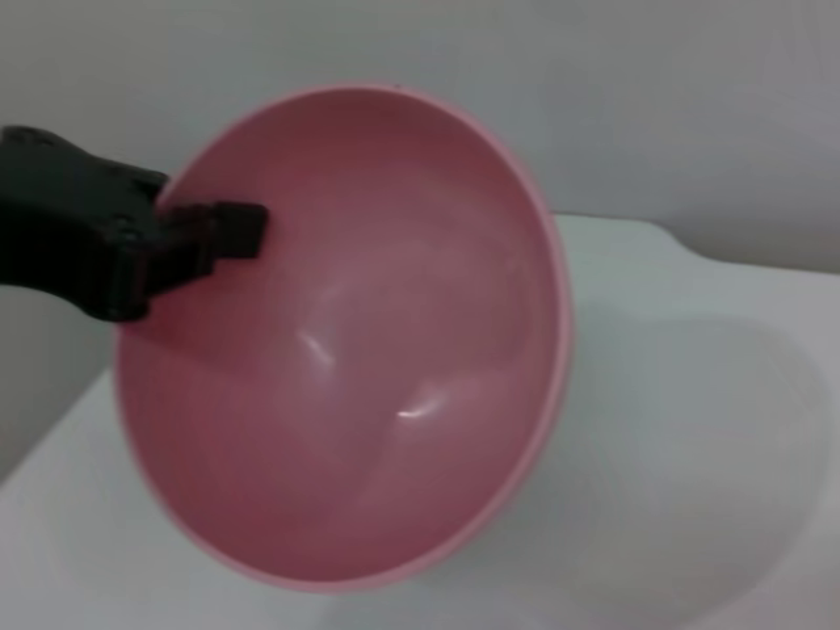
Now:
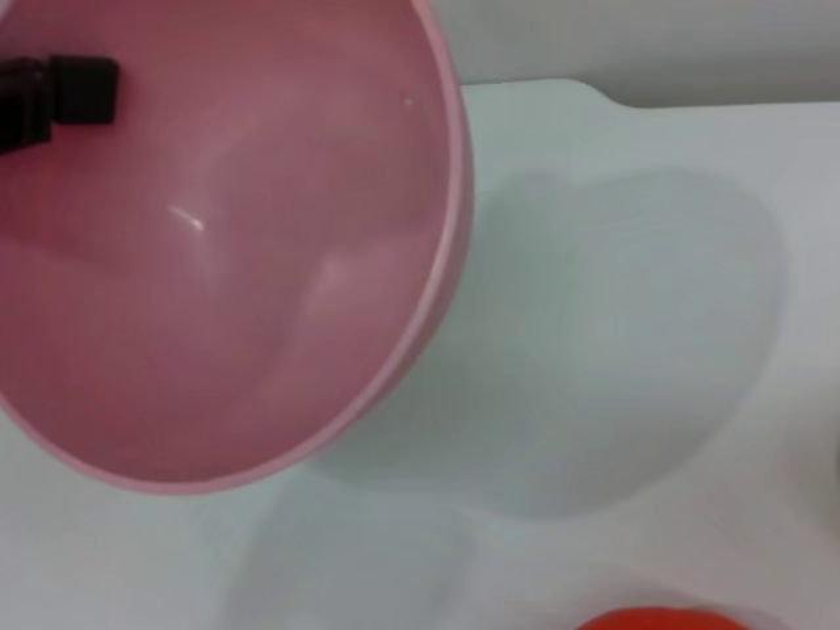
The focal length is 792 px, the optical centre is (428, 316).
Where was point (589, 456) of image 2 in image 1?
[653, 593]
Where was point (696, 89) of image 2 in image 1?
[769, 247]
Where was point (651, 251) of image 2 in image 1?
[721, 400]
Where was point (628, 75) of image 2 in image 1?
[705, 226]
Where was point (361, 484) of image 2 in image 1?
[431, 589]
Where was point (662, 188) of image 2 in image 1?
[734, 340]
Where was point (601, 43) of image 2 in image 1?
[683, 197]
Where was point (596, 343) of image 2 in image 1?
[664, 482]
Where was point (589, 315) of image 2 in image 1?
[659, 454]
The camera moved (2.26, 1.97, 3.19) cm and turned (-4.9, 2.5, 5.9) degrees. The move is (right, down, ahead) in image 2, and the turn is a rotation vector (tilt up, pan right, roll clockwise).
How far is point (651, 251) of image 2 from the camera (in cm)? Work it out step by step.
In image 1: (721, 400)
Lens distortion: small
Corrected for the turn = (721, 400) rotated by (4.9, -2.5, -5.9) degrees = (685, 303)
Disparity in y = 303 - 251 = 52 px
Pixels from centre = 303 - 316 = -13 px
Depth = (focal length * move down - pixels from centre * move ahead) / disparity = (792 * 1.97 - (-13) * 3.19) / 52 = (1560.24 - (-41.47)) / 52 = 1601.71 / 52 = 30.8 cm
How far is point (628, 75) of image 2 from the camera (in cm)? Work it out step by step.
In image 1: (705, 226)
Lens distortion: small
Corrected for the turn = (705, 226) rotated by (4.9, -2.5, -5.9) degrees = (656, 132)
Disparity in y = 132 - 75 = 57 px
Pixels from centre = 132 - 316 = -184 px
Depth = (focal length * move down - pixels from centre * move ahead) / disparity = (792 * 1.97 - (-184) * 3.19) / 57 = (1560.24 - (-586.96)) / 57 = 2147.2 / 57 = 37.7 cm
